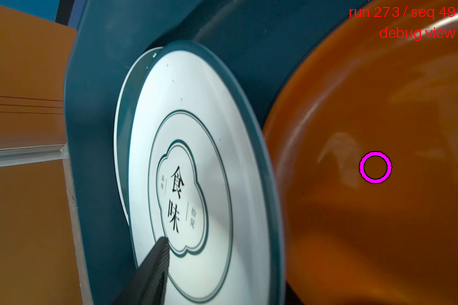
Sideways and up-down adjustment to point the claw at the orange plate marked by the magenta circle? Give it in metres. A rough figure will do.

Right: 0.07 meters, up: 0.04 meters

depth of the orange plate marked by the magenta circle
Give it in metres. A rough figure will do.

Approximately 0.08 meters

